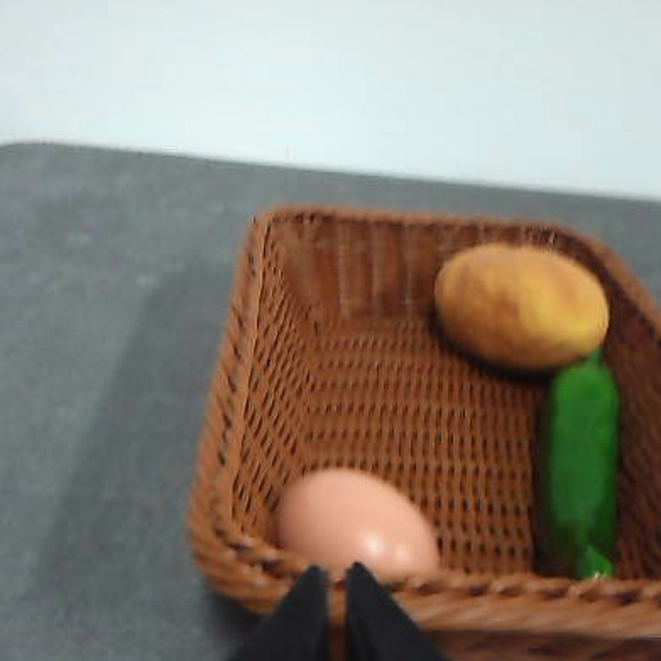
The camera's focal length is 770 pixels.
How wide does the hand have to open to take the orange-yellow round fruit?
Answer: Something like 8.4 centimeters.
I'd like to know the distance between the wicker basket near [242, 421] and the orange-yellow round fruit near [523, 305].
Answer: Roughly 15.8 centimeters in a straight line.
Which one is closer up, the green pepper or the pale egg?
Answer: It's the pale egg.
